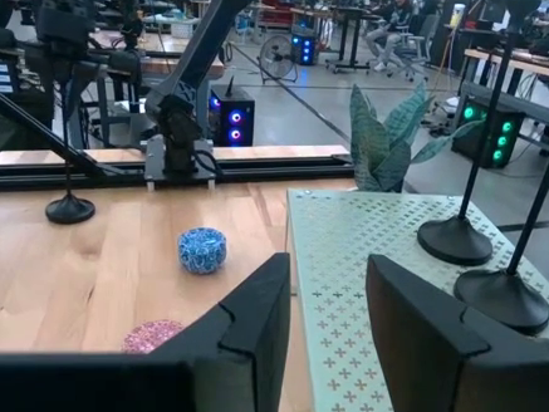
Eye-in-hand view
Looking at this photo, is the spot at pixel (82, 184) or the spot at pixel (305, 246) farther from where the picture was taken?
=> spot at pixel (82, 184)
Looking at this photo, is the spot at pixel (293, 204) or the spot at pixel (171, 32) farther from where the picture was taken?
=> spot at pixel (171, 32)
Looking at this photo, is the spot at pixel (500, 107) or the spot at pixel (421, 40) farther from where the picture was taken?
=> spot at pixel (421, 40)
